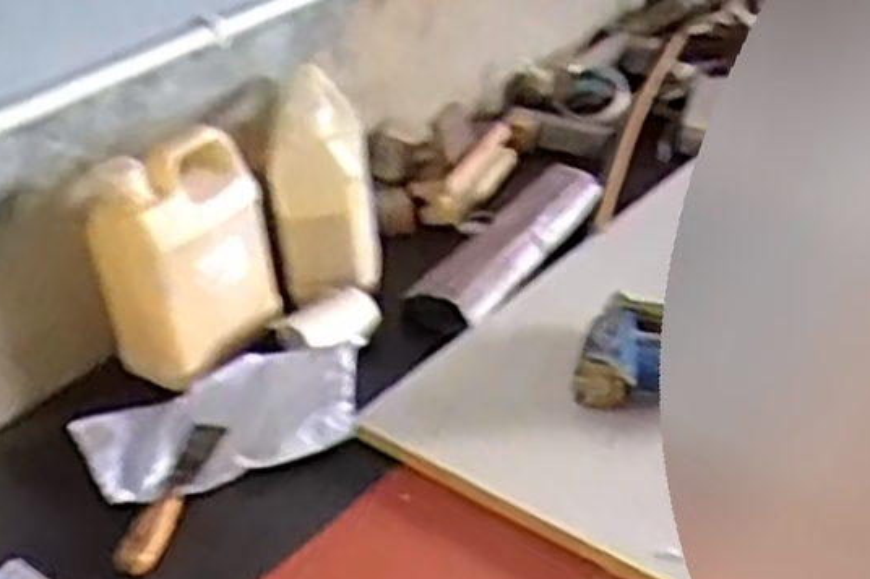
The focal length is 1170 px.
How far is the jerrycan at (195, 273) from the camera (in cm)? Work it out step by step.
Edge pixels: (122, 156), (185, 389)
Actual span ≈ 22.4 cm
Span in the image = √((185 - 122)² + (389 - 156)²) = 241 px
Depth = focal length × actual span / span in the image = 1170 × 22.4 / 241 = 108.7 cm
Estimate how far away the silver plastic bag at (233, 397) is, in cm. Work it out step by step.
Edge pixels: (87, 469), (356, 376)
Actual span ≈ 24.9 cm
Span in the image = √((356 - 87)² + (469 - 376)²) = 285 px
Depth = focal length × actual span / span in the image = 1170 × 24.9 / 285 = 102.2 cm
